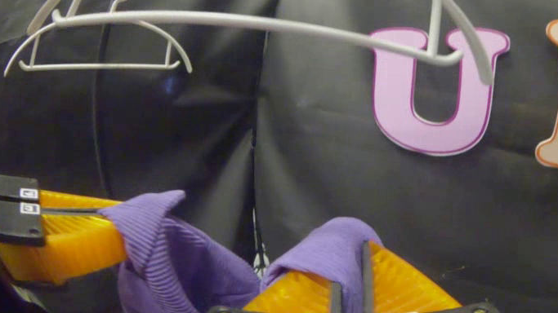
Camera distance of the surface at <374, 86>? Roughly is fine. 50 cm.
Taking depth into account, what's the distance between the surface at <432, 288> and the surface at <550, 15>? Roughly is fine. 52 cm.
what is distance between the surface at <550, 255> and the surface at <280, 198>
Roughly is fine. 67 cm.
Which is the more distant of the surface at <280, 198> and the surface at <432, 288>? The surface at <280, 198>.
